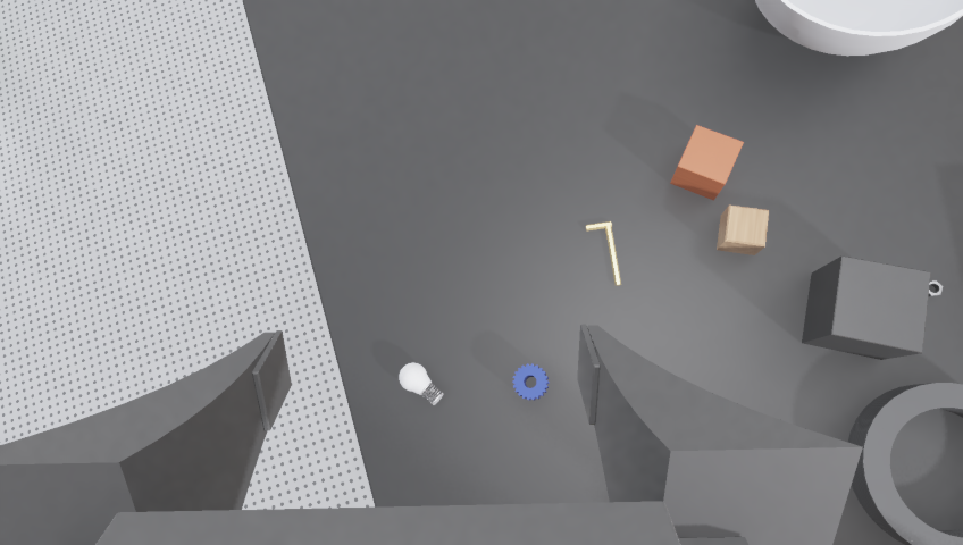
### To get my fingers lined up with the block near (867,308), which way and how far do I move sideways?
[A] 24.9 centimeters to the right [B] 24.9 centimeters to the left
A

### Give the horizontal offset in the image from the fingertips to the block near (706,162).
[A] 17.1 centimeters to the right [B] 17.1 centimeters to the left
A

### How far must the jaws travel forward to reach the level of the block near (867,308)?
[A] 35.4 centimeters [B] 20.7 centimeters [C] 12.1 centimeters
B

### Across and up/down, how far is the gear from where the TCP is pointing?
[A] 4.4 centimeters to the right, 16.5 centimeters up [B] 4.4 centimeters to the left, 16.5 centimeters up [C] 4.4 centimeters to the left, 16.5 centimeters down [D] 4.4 centimeters to the right, 16.5 centimeters down
D

### how far sideways is the cube near (743,229) from the tool tip
[A] 19.4 centimeters to the right [B] 19.4 centimeters to the left
A

### Could you tell me how far to the left or right the bulb is from the fingers?
[A] 3.1 centimeters to the left [B] 3.1 centimeters to the right
A

### Find the gripper displacement, left-right and up-down in the camera view, that aligns it with the roll of tape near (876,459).
[A] 25.8 centimeters to the left, 18.7 centimeters down [B] 25.8 centimeters to the right, 18.7 centimeters down [C] 25.8 centimeters to the left, 18.7 centimeters up [D] 25.8 centimeters to the right, 18.7 centimeters up
B

### How far are the fingers' ends from the surface at (840,176)?
[A] 89.0 centimeters [B] 190.6 centimeters [C] 41.6 centimeters [D] 408.1 centimeters
C

